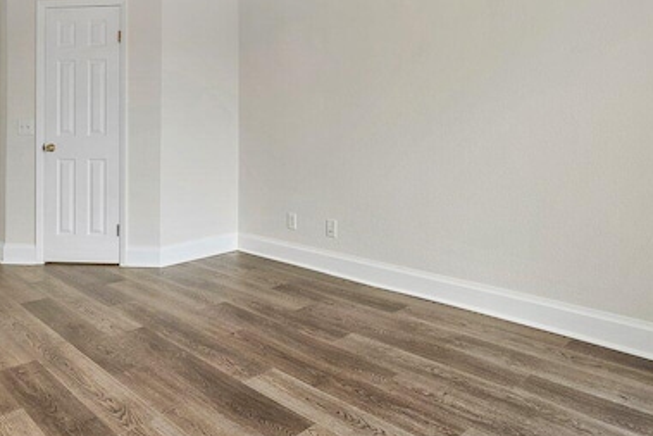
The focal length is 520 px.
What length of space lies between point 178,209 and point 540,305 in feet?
8.85

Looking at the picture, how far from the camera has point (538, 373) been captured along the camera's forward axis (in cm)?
262

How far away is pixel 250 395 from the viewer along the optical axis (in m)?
2.26

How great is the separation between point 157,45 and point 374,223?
2187mm

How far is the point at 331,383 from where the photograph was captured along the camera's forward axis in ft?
7.92

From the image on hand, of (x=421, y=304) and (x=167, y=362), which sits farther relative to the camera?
(x=421, y=304)

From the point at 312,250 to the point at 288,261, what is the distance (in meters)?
0.27

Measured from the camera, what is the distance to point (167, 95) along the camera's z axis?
4040mm

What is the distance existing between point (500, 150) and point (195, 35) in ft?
8.53

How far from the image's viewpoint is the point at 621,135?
2.79 meters

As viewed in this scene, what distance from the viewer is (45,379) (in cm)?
227

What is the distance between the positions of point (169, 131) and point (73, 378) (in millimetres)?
2287

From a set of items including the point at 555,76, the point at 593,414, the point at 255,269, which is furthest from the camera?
the point at 255,269

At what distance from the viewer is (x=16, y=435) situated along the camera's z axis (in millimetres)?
1867

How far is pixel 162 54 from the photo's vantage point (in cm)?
395

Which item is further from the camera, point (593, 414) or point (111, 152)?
point (111, 152)

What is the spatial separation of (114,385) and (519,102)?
2.57 m

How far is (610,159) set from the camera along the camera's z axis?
9.29 ft

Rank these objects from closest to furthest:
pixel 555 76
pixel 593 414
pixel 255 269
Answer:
pixel 593 414 → pixel 555 76 → pixel 255 269

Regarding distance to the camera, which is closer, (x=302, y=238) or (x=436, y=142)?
(x=436, y=142)

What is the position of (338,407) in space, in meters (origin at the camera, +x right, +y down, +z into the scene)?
(0.03, 0.75, 2.22)

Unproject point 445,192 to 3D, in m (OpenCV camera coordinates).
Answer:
(0.73, -0.18, 3.43)

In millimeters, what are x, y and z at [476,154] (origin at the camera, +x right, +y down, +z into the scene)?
(886, -398, 3267)
